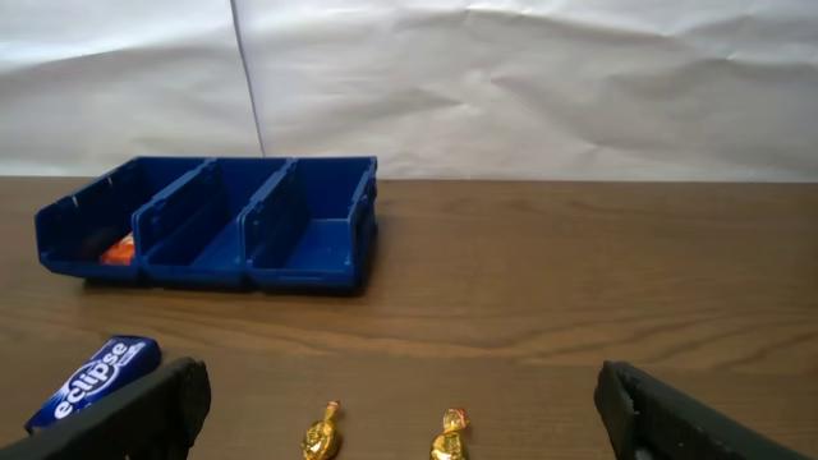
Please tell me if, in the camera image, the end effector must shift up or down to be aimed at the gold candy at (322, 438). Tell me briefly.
I'd say down.
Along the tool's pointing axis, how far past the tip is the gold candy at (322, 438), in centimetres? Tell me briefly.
Looks like 9.2 cm.
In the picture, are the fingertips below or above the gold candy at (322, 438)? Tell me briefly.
The fingertips appear above the gold candy at (322, 438) in the picture.
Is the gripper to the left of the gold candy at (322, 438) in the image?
no
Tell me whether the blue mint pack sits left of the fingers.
yes
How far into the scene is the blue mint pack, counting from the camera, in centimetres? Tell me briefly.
Close to 29.7 cm.
